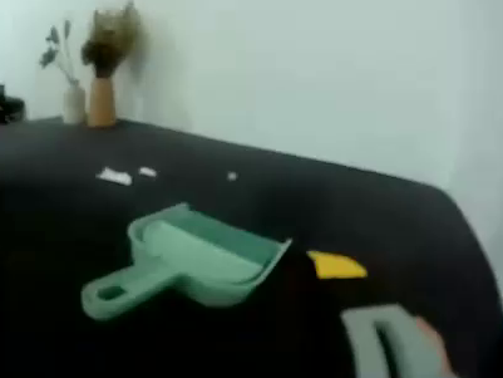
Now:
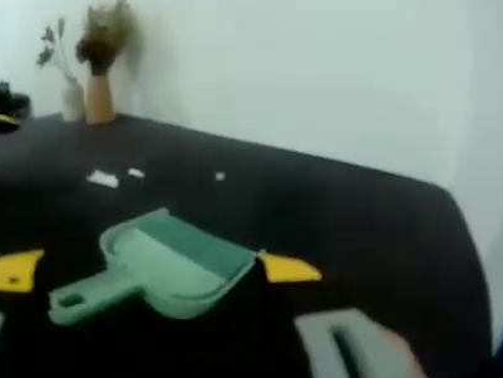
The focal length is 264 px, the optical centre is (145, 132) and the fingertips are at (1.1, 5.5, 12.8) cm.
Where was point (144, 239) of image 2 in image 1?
[173, 231]
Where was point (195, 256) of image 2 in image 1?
[227, 246]
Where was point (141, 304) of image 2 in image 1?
[174, 295]
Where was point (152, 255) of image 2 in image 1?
[185, 246]
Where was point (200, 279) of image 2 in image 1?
[237, 266]
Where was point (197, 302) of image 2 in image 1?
[238, 288]
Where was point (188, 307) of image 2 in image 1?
[229, 293]
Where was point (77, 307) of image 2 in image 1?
[118, 298]
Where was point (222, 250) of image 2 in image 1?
[250, 241]
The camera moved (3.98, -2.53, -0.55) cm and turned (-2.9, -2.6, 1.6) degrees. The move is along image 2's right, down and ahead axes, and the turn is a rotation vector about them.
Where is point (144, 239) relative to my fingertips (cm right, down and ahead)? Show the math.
Match in image 1: (173, 231)
Lens distortion: small
Corrected for the turn = (173, 231) rotated by (2.9, 2.6, -1.6) degrees = (187, 216)
Shift in x = 187 - 144 = 43 px
Pixels from centre = 187 - 145 = 42 px
Depth = (focal length · move right - pixels from centre · move ahead) / shift = (264 · 3.98 - 42 · (-0.55)) / 43 = (1050.72 - (-23.1)) / 43 = 1073.82 / 43 = 25.0 cm
Right of the camera ≈ -0.1 cm
Down from the camera ≈ 10.6 cm
Offset = (right, down, depth) - fingertips = (-0.1, 10.6, 25.0) - (1.1, 5.5, 12.8) = (-1.2, 5.1, 12.2) cm
Between the fingers? no
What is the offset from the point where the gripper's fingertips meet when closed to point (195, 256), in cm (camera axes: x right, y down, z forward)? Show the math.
Match in image 1: (227, 246)
Lens distortion: too large to triangulate
Depth by eye ≈ 23.0 cm
Right of the camera ≈ 4.8 cm
Down from the camera ≈ 11.8 cm
Offset = (right, down, depth) - fingertips = (4.8, 11.8, 23.0) - (1.1, 5.5, 12.8) = (3.7, 6.3, 10.2) cm
Between the fingers? no
